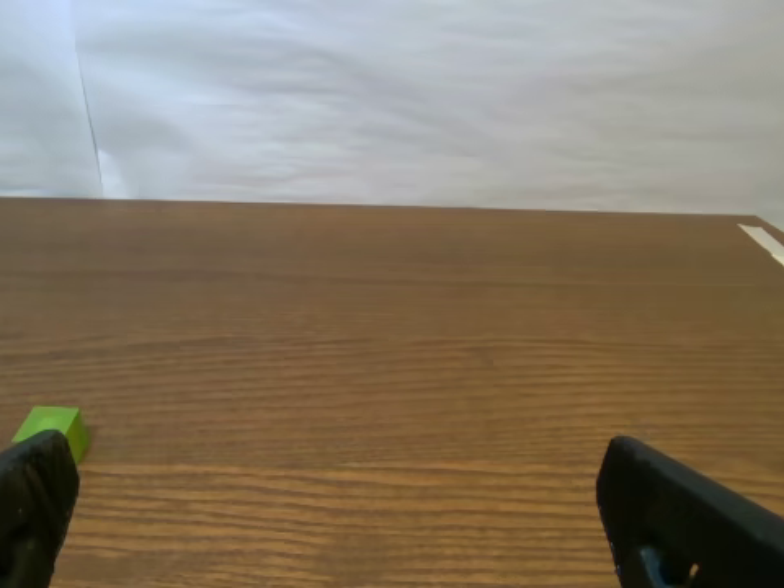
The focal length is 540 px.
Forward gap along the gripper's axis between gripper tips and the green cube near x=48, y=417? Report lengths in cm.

16 centimetres

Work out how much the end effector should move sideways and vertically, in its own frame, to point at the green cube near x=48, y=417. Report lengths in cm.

left by 17 centimetres, down by 13 centimetres

